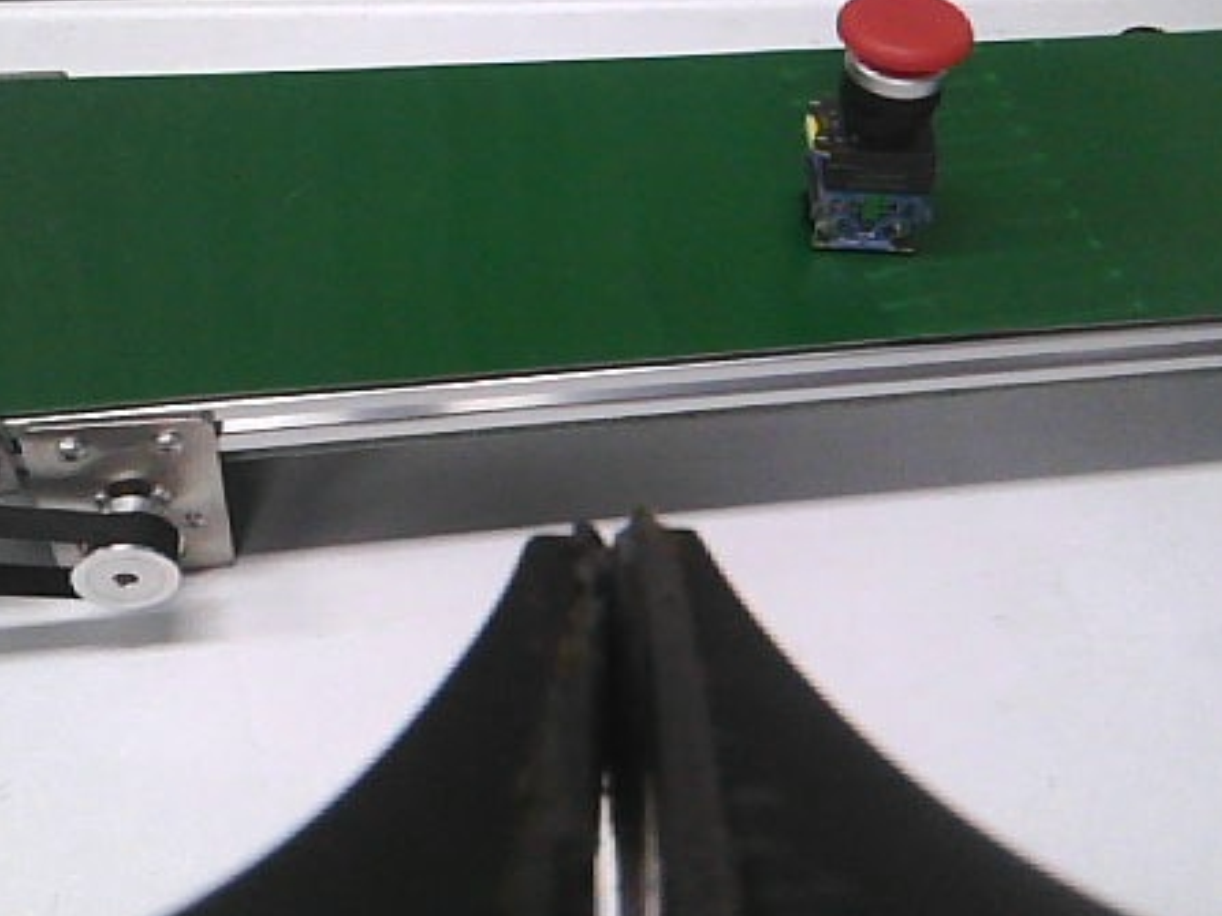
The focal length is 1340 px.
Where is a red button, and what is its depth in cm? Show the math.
Location: (903, 31)
Edges: (840, 31), (971, 31)
Size in pixels = 971 - 840 = 131 px
True size ≈ 3.7 cm
Depth = focal length × true size / size in pixels = 1340 × 3.7 / 131 = 37.8 cm
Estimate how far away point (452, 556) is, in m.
0.41
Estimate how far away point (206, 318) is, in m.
0.38
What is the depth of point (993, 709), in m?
0.39
